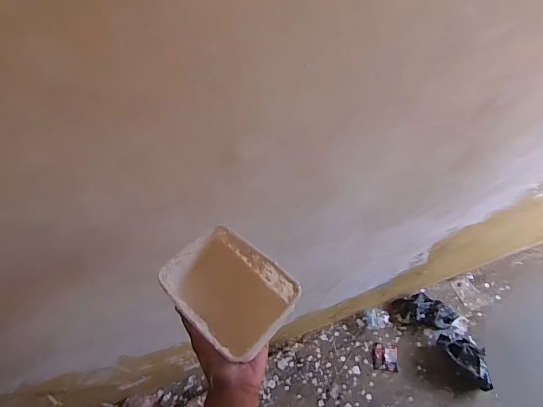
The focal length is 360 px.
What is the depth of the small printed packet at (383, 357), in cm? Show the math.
Edges: (385, 344), (385, 371)
Actual size: about 10.4 cm
Size in the image = 371 - 344 = 27 px
Distance = focal length * actual size / size in the image = 360 * 10.4 / 27 = 138.7 cm
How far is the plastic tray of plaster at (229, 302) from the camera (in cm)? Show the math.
Edges: (183, 249), (274, 335)
Actual size: about 17.1 cm
Size in the image = sqrt((274 - 183)^2 + (335 - 249)^2) = 125 px
Distance = focal length * actual size / size in the image = 360 * 17.1 / 125 = 49.2 cm
